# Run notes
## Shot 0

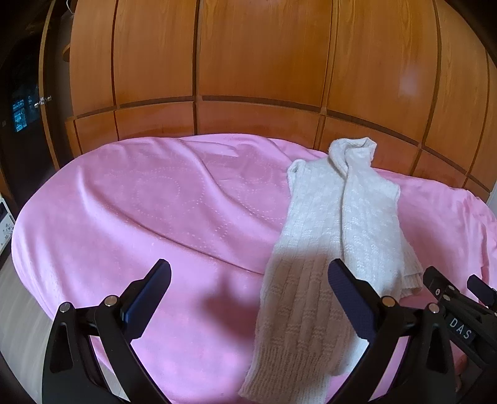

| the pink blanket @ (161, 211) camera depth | 31.0 cm |
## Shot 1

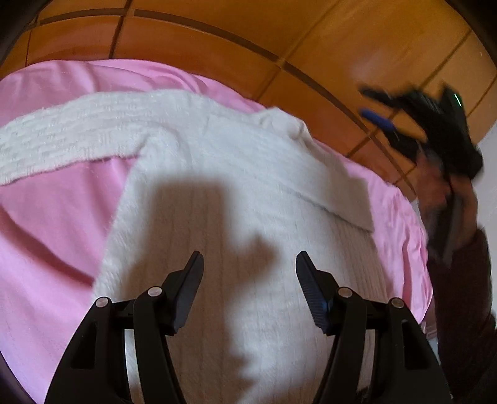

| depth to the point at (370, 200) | 55.9 cm |
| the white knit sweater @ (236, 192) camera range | 22.9 cm |
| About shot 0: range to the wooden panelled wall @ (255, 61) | 43.4 cm |
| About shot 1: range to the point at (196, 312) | 14.6 cm |
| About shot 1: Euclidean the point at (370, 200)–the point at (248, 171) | 52.1 cm |
